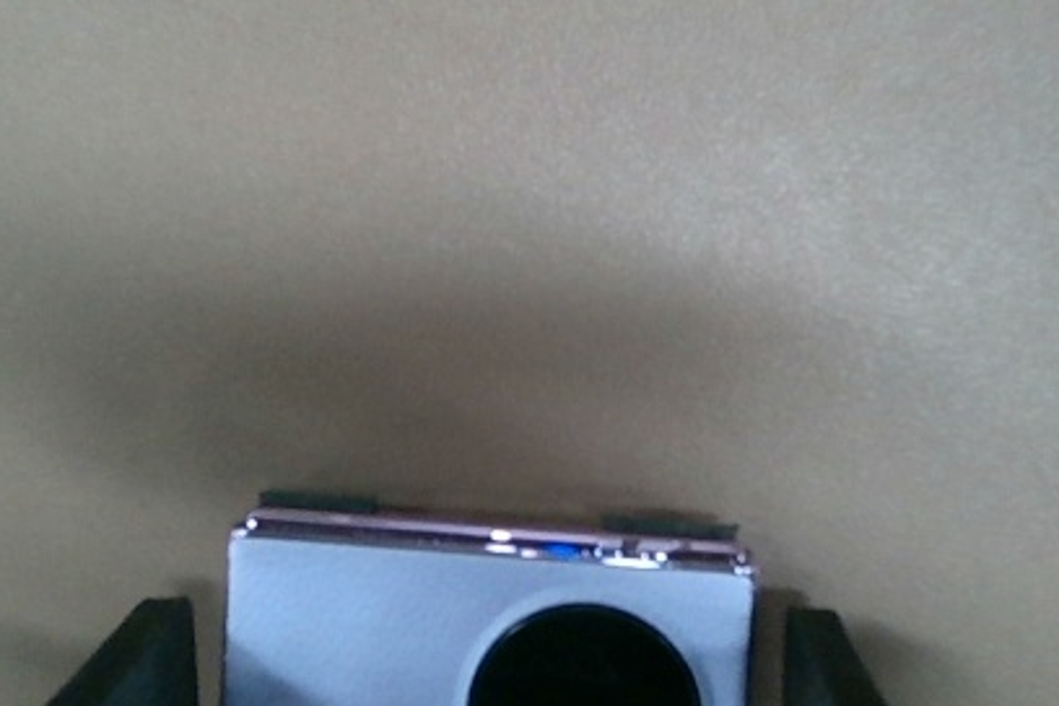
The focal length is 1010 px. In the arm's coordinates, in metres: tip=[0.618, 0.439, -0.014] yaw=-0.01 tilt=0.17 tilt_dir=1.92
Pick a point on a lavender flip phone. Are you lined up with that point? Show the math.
Lavender flip phone: at (486, 699)
Going straight down, the gripper lands at: (498, 629)
Gap right in the picture ≈ 0.001 m
Gap up in the picture ≈ -0.001 m
Picture right, in the arm's axes = (cos(yaw), sin(yaw)) = (cos(-0.01), sin(-0.01)) = (1.000, -0.010)
Picture up, in the arm's axes = (-sin(yaw), cos(yaw)) = (0.010, 1.000)
Move = gap right × picture right + gap up × picture up = 0.001 × (1.000, -0.010) + (-0.001) × (0.010, 1.000) = (0.001, -0.001) m
Target = tip + move = (0.618, 0.439) + (0.001, -0.001) = (0.619, 0.438) m
Length of the move = √(0.001² + (-0.001)²) = 0.001 m
Lined up (within 0.02 m)? 0.001 < 0.02, so yes
